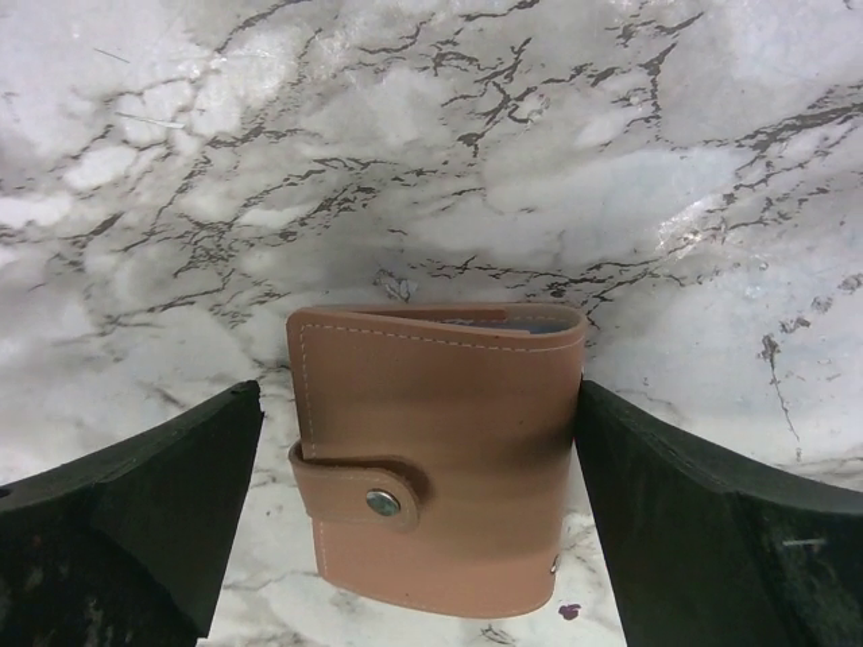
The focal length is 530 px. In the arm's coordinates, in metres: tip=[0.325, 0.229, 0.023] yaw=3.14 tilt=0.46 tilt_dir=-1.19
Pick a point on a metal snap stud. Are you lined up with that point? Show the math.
Metal snap stud: at (382, 502)
Where the gripper would land: (415, 396)
Error right in the picture ≈ -0.006 m
Error up in the picture ≈ -0.025 m
Picture right, in the arm's axes = (cos(yaw), sin(yaw)) = (cos(3.14), sin(3.14)) = (-1.000, 0.002)
Picture up, in the arm's axes = (-sin(yaw), cos(yaw)) = (-0.002, -1.000)
Move = error right · picture right + error up · picture up = -0.006 · (-1.000, 0.002) + (-0.025) · (-0.002, -1.000) = (0.006, 0.025) m
Target = tip + move = (0.325, 0.229) + (0.006, 0.025) = (0.331, 0.254) m
Length of the move = √(0.006² + 0.025²) = 0.026 m
Lined up (within 0.02 m)? 0.026 ≥ 0.02, so no
